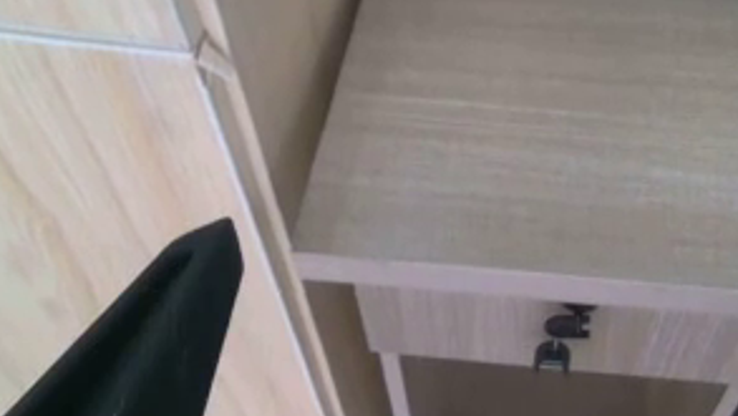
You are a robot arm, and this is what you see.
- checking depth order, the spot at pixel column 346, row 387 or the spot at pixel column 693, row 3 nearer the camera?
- the spot at pixel column 693, row 3
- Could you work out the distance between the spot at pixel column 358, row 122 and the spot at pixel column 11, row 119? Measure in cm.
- 19.6 cm
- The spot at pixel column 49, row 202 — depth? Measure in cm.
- 56.9 cm
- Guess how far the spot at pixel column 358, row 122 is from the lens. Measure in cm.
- 53.2 cm
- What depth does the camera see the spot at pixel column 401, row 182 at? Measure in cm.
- 49.9 cm
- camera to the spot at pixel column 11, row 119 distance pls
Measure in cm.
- 50.5 cm
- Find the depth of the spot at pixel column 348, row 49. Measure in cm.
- 57.4 cm
